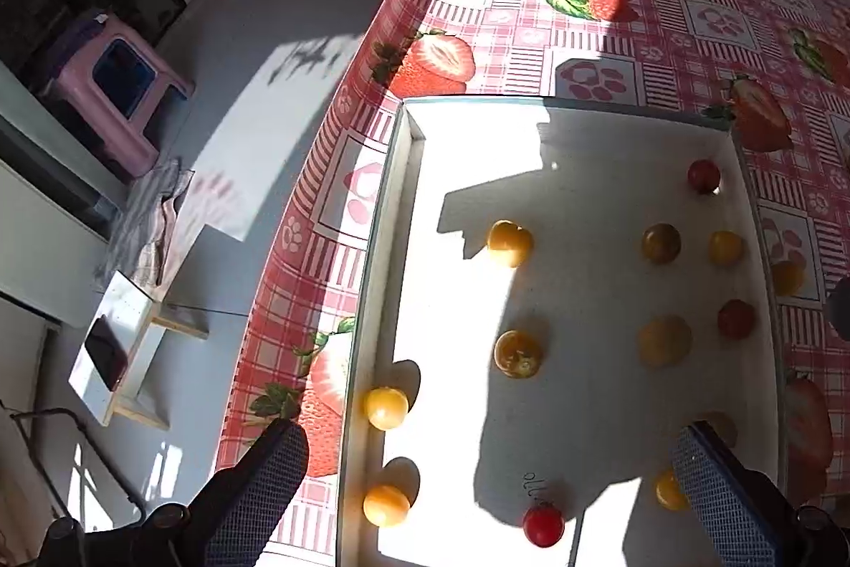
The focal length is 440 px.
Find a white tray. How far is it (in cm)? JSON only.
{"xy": [582, 434], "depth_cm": 20.7}
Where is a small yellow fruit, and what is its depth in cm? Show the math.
Pixel: (386, 406)
Opposite edges: (364, 408), (408, 408)
Apparent size = 408 - 364 = 44 px
Actual size ≈ 2.1 cm
Distance from the camera = focal length * actual size / apparent size = 440 * 2.1 / 44 = 21.0 cm
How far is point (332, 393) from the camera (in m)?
0.217
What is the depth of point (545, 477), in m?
0.201
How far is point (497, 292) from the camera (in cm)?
23.4
